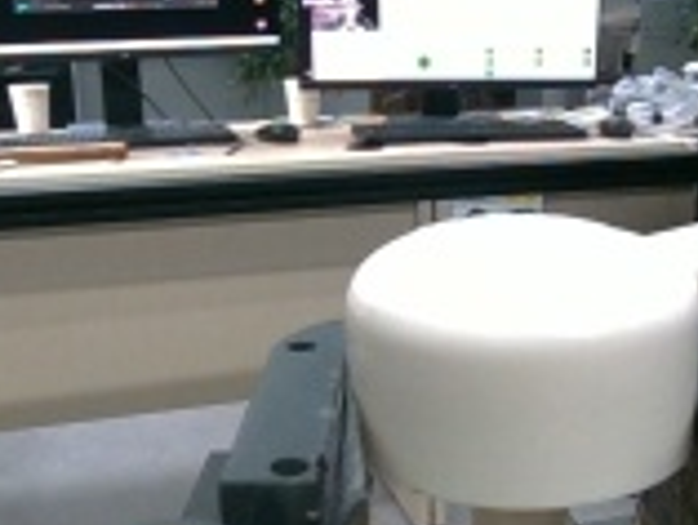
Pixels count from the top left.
Measured in 3D, the distance from pixel (646, 140) to pixel (95, 273) is 100 cm.
Of the pair pixel (646, 140) and pixel (171, 113), the one farther out is pixel (171, 113).
The estimated distance from pixel (642, 424) to pixel (171, 113) is 205 cm.
Measured in 3D, the distance from pixel (286, 153) to pixel (95, 518) is 90 cm.
Of pixel (95, 518) and pixel (286, 153), the more distant from the viewpoint is pixel (95, 518).
Between pixel (642, 424) and pixel (11, 242), the object deeper in the scene is pixel (11, 242).
